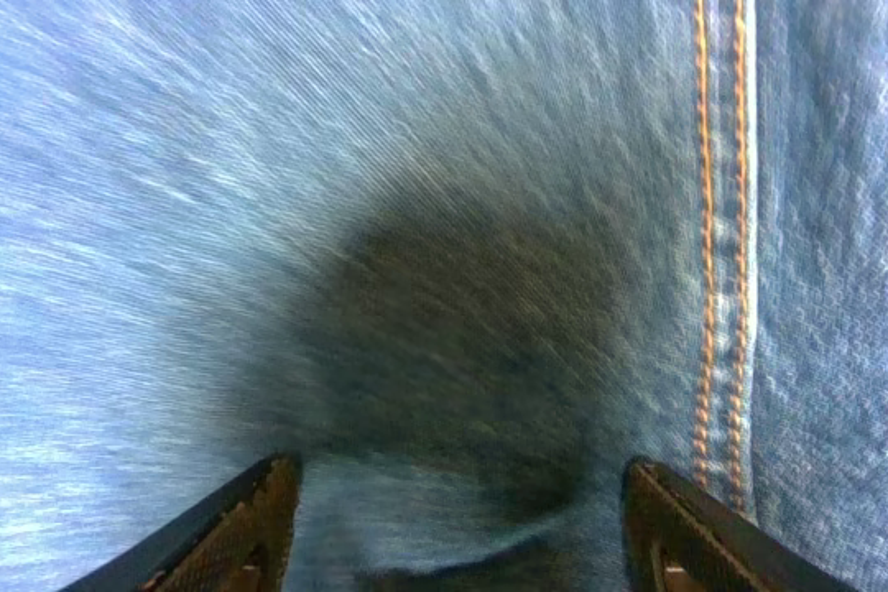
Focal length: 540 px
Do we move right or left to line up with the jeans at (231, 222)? left
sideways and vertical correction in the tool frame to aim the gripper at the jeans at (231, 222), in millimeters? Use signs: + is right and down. [-41, -43]
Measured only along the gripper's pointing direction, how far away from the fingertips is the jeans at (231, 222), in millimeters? 20
